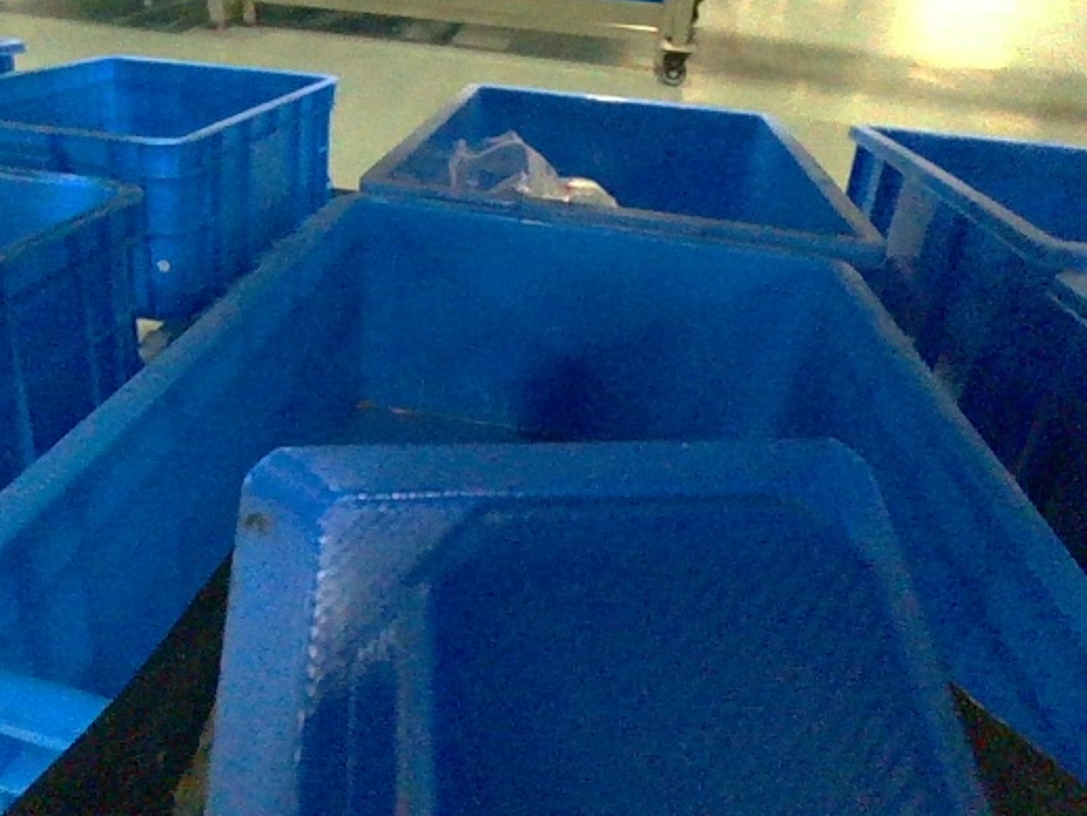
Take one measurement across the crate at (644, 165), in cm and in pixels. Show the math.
Real size ≈ 34.8 cm
Endpoints: (415, 132), (841, 194)
Size in the image = √((841 − 415)² + (194 − 132)²) = 430 px
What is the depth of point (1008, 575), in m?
0.272
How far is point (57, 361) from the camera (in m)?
0.492
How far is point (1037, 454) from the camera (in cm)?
51.5
